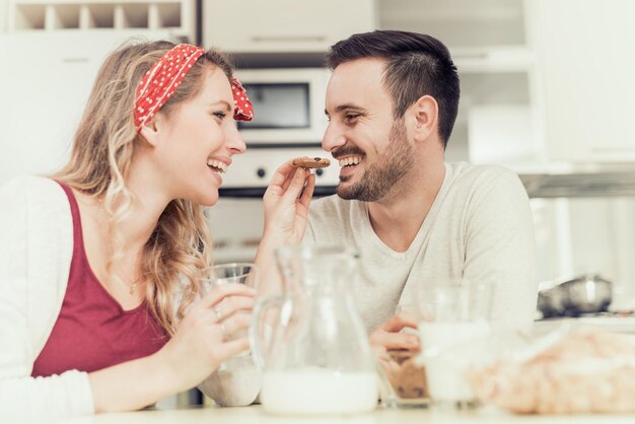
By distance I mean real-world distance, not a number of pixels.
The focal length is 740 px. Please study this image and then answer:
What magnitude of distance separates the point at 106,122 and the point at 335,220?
2.21 ft

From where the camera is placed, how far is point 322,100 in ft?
9.11

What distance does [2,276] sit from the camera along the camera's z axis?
1.07 m

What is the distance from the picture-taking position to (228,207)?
9.15 feet

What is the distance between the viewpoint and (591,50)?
9.65 feet

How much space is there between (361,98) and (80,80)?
1.15 m

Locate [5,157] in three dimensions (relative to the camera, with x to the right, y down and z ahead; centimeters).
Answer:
(-105, -18, 249)

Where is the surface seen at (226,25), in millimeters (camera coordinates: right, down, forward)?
(-346, -709, 2828)

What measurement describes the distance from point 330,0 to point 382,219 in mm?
1336

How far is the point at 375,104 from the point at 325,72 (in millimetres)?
973

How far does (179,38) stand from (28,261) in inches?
69.0

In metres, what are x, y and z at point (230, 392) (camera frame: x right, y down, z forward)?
(-0.13, 0.28, 1.15)

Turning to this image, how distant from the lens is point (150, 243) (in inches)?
59.4

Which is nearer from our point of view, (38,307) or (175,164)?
(38,307)

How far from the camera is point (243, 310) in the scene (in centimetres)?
90

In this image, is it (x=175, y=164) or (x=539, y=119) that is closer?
(x=175, y=164)

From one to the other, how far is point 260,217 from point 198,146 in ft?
4.55

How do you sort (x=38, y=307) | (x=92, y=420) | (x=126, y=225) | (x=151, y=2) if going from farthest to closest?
(x=151, y=2) → (x=126, y=225) → (x=38, y=307) → (x=92, y=420)

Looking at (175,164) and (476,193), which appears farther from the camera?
(476,193)

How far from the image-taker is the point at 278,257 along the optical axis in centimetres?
74

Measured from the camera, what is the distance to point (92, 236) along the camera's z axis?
130 centimetres

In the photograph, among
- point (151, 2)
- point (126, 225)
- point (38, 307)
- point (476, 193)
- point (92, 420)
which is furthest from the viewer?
point (151, 2)

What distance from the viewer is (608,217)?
3250mm
